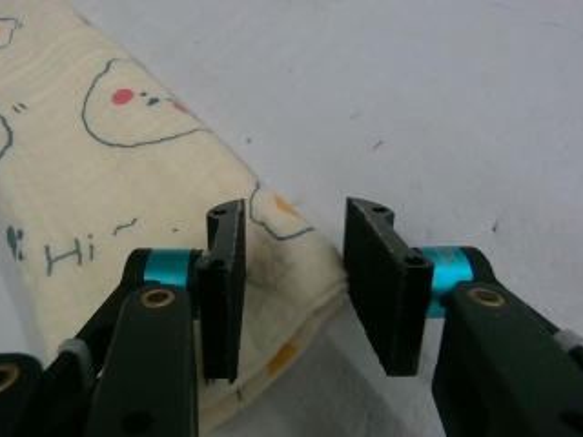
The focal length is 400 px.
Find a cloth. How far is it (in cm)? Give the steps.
Position in the image: (108, 170)
Edges: (15, 258), (170, 94)
Span in the image = √((170 − 15)² + (258 − 94)²) = 226 px
Actual span ≈ 7.4 cm
Distance = focal length × actual span ÷ span in the image = 400 × 7.4 ÷ 226 = 13.1 cm
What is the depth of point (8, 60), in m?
0.170
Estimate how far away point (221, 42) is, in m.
0.170
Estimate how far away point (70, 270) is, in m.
0.107
